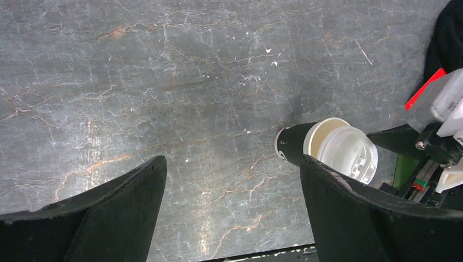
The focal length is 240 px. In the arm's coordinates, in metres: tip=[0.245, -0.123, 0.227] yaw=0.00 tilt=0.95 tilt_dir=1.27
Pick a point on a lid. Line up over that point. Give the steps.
Lid: at (347, 155)
Where the gripper would land: (177, 145)
Error right in the picture ≈ 0.193 m
Error up in the picture ≈ -0.013 m
Picture right, in the arm's axes = (cos(yaw), sin(yaw)) = (cos(0.00), sin(0.00)) = (1.000, 0.000)
Picture up, in the arm's axes = (-sin(yaw), cos(yaw)) = (0.000, 1.000)
Move = error right × picture right + error up × picture up = 0.193 × (1.000, 0.000) + (-0.013) × (0.000, 1.000) = (0.193, -0.013) m
Goal = tip + move = (0.245, -0.123) + (0.193, -0.013) = (0.438, -0.136) m
Distance to move = √(0.193² + (-0.013)²) = 0.193 m
Lined up already (within 0.02 m)? 0.193 ≥ 0.02, so no
